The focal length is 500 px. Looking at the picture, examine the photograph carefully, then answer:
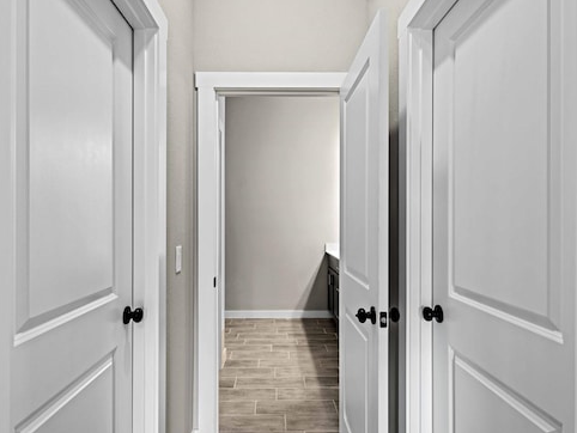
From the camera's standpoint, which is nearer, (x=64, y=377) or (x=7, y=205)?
(x=7, y=205)

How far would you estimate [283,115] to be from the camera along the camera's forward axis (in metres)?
5.90

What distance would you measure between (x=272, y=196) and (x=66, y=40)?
4.73 m

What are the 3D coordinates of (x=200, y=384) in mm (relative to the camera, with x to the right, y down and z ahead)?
(-466, 889, 2624)

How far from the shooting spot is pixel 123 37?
165 cm

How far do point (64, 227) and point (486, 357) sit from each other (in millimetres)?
1158

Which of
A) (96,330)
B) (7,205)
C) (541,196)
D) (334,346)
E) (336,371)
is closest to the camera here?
(7,205)

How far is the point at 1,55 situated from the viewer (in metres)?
0.82

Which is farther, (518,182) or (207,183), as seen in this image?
(207,183)

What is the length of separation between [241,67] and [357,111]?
0.82 m

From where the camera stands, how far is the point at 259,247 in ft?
19.4

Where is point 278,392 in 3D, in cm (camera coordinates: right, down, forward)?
(-7, 121, 340)

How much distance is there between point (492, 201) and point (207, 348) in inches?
69.3

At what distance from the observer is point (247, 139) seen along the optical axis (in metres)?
5.90

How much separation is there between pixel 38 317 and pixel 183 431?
59.6 inches

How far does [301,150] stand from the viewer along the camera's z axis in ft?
19.5

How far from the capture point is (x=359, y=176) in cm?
206

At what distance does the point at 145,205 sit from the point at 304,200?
4283 mm

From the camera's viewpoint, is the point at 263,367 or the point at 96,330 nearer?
the point at 96,330

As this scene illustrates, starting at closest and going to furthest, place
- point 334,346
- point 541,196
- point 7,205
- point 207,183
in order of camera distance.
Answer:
point 7,205, point 541,196, point 207,183, point 334,346

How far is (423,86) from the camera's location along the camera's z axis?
1772mm

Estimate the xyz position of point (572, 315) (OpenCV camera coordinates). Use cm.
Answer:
(56, 20, 100)

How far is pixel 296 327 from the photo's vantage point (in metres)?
5.47
